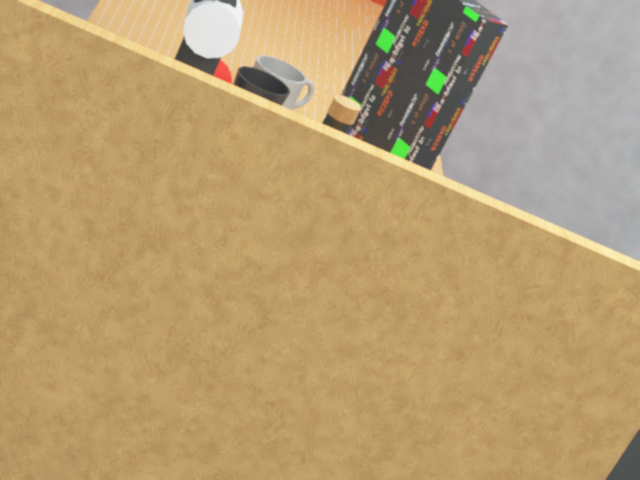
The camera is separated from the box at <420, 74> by 210 cm.
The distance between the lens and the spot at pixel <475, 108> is 413 cm.
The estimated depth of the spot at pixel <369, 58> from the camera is 217 cm.
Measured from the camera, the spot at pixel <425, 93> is 209 cm away.
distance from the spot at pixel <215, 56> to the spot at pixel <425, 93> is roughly 37 cm
